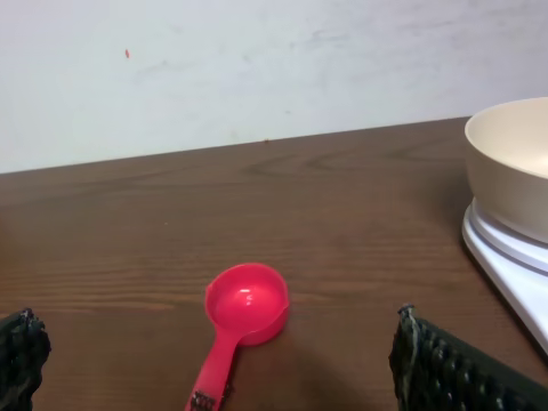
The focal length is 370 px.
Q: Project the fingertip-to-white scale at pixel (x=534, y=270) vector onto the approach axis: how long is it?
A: around 147 millimeters
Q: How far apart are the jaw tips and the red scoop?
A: around 217 millimeters
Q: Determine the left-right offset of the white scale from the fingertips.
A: 226 millimeters to the right
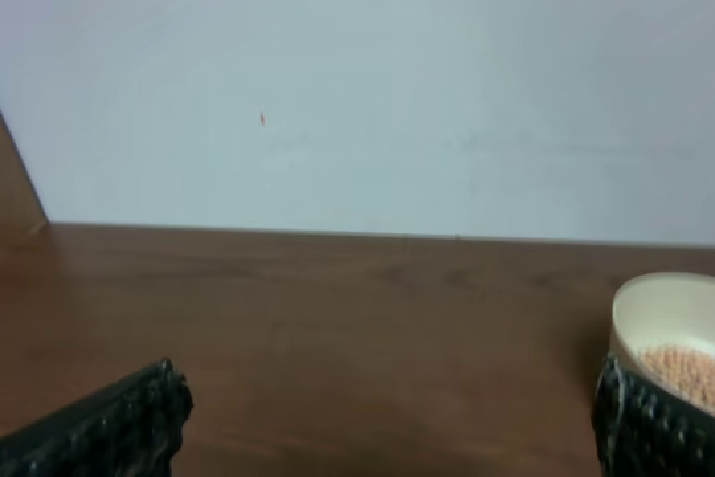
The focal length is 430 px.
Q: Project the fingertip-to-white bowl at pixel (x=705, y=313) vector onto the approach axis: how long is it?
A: around 240 millimeters
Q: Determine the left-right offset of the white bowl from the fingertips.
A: 275 millimeters to the right
